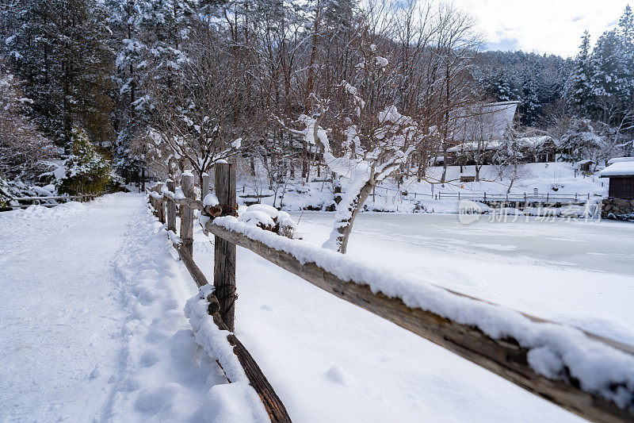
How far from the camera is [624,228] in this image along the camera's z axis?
729 inches

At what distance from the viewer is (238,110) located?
569 inches

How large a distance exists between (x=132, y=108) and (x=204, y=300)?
36.1 m

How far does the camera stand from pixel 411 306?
1013mm

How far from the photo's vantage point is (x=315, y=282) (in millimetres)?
1559

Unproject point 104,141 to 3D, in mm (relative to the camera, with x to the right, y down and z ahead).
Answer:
(-22231, -7286, 33156)

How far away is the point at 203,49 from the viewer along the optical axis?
1269 centimetres

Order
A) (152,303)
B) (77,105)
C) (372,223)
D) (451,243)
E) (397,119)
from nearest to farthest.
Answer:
(152,303) < (397,119) < (451,243) < (372,223) < (77,105)

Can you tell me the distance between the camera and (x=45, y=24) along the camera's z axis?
76.1ft

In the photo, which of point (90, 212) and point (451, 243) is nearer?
point (451, 243)

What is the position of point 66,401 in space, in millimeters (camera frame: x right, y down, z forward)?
(-1583, 1205, 2010)

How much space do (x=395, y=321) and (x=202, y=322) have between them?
191 cm

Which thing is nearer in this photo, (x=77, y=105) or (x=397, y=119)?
(x=397, y=119)

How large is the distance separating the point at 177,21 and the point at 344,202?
24328mm

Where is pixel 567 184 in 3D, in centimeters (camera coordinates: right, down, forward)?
(2498, -268, 3161)

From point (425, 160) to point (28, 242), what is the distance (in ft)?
32.5

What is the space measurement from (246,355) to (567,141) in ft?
157

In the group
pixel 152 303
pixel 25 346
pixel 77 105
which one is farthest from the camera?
pixel 77 105

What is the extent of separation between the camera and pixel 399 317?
1071 mm

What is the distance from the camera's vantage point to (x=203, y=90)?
466 inches

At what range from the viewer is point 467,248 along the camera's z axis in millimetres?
10836

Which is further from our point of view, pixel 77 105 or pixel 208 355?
pixel 77 105

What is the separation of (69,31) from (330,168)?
2767 centimetres
